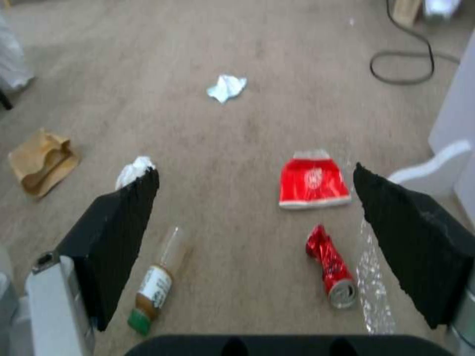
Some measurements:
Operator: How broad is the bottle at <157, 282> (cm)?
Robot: I'd say 5.0 cm.
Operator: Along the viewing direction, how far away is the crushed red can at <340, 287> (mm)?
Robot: Approximately 419 mm.
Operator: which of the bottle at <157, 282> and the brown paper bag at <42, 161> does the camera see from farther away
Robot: The brown paper bag is farther.
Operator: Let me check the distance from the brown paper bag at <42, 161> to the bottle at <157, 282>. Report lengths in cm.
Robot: The distance is about 54.0 cm.
